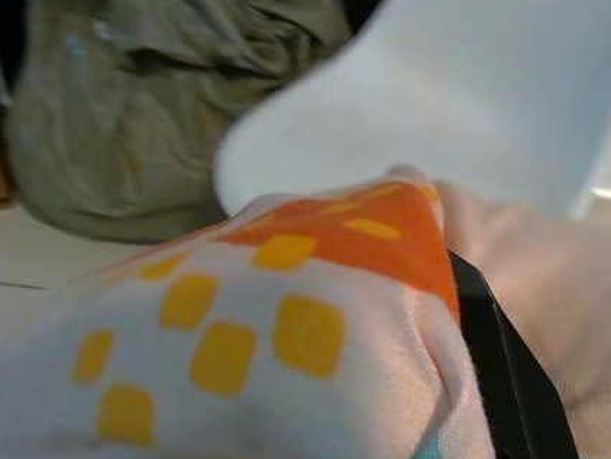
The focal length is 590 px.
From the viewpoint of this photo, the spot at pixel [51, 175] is 99.5 centimetres away.
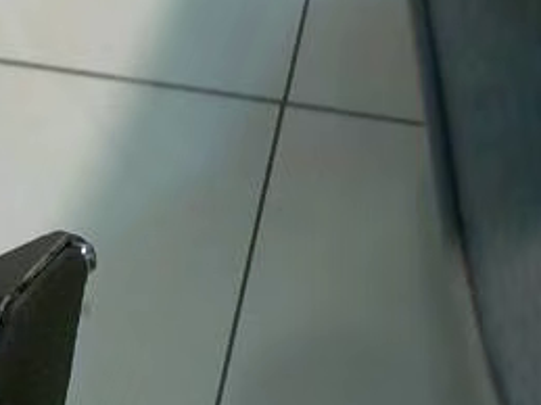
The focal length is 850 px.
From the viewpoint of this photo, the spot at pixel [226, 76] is 69.0 centimetres away.
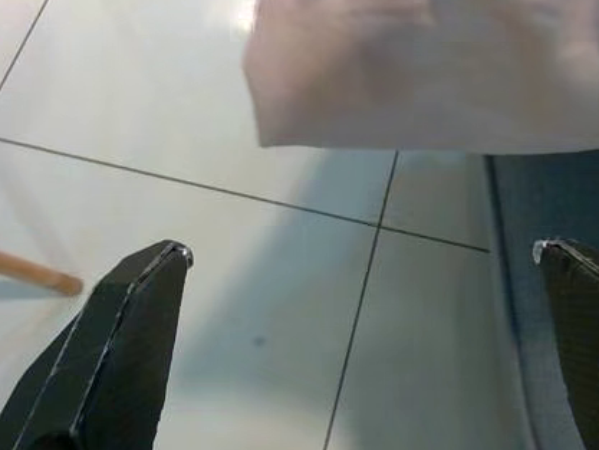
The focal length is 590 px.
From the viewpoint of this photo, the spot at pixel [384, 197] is 80.2 centimetres away.
